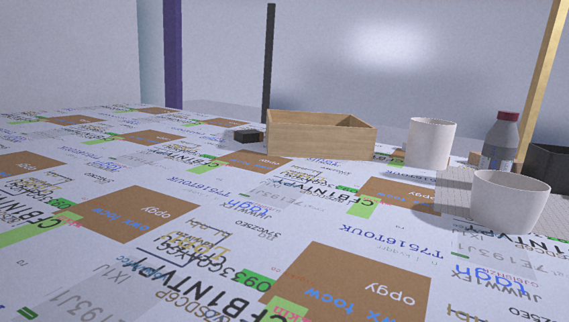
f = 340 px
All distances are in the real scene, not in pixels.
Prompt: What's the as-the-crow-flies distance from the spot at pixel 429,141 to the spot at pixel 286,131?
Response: Approx. 11.1 inches

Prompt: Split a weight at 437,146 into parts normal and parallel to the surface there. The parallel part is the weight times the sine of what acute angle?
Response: Approx. 89 deg

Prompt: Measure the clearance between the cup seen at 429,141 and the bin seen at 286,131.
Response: Approx. 2.8 inches

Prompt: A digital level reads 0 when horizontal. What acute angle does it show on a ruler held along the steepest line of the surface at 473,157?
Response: Approx. 90 deg

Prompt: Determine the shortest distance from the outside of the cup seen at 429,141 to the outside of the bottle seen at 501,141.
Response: Approx. 3.1 inches

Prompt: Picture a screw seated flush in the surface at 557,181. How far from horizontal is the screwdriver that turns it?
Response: Approx. 0 deg

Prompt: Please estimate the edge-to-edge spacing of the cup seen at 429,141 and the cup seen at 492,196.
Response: Approx. 7.3 inches

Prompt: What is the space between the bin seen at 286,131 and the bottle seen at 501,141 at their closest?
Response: Approx. 7.6 inches

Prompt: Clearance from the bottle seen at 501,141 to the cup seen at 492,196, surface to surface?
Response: Approx. 3.3 inches

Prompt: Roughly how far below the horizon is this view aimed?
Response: Approx. 16 deg

